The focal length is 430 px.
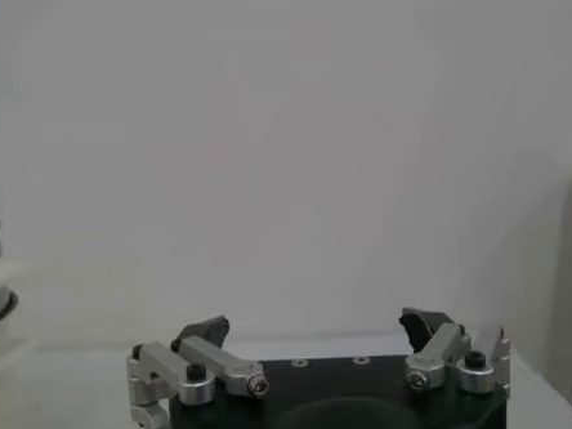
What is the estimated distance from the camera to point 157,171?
58.1cm

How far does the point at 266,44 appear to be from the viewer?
21.09 inches

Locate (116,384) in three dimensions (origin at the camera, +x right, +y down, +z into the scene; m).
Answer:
(-0.208, 0.209, 0.519)

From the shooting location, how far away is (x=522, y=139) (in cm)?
52.3

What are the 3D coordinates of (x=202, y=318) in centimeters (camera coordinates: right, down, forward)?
(-12.0, 15.1, 61.3)

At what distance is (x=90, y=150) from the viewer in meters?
0.59

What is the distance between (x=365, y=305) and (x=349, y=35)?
1.159 feet

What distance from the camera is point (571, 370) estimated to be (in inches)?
22.40

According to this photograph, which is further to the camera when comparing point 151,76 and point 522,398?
point 151,76

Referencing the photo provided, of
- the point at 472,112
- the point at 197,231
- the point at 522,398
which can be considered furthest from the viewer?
the point at 197,231

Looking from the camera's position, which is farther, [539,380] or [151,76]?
[151,76]

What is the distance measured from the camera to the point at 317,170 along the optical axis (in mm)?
557

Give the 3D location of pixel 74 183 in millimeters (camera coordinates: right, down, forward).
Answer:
(-297, -43, 599)

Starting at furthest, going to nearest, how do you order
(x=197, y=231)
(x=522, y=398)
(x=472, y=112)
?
(x=197, y=231) → (x=472, y=112) → (x=522, y=398)

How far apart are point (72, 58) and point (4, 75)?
0.339 ft

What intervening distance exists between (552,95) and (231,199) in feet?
1.39

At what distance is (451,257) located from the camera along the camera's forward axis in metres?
0.56

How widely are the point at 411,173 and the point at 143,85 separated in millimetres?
368

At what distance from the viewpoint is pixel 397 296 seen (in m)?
0.58

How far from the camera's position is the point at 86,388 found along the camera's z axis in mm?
515

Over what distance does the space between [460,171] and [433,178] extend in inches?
1.36

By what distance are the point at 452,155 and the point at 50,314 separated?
0.62 m

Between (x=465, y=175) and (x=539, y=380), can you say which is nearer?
(x=539, y=380)
